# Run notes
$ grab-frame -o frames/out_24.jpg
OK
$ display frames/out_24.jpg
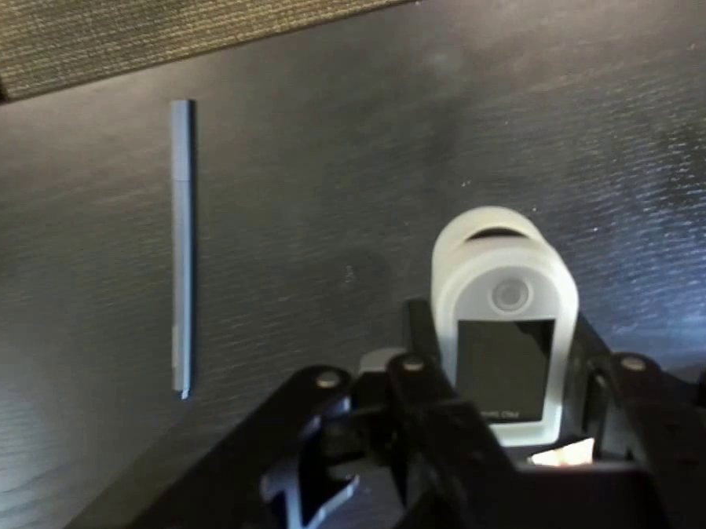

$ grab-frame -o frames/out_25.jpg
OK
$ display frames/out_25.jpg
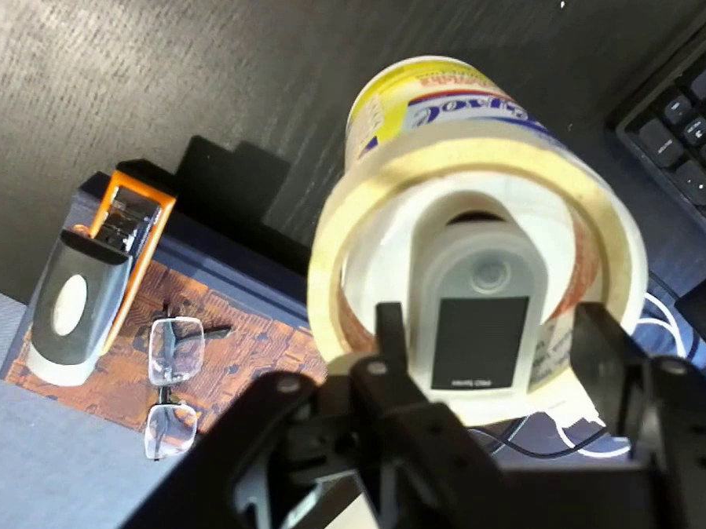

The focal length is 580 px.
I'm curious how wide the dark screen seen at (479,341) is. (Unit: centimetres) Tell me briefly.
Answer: Roughly 2.6 cm.
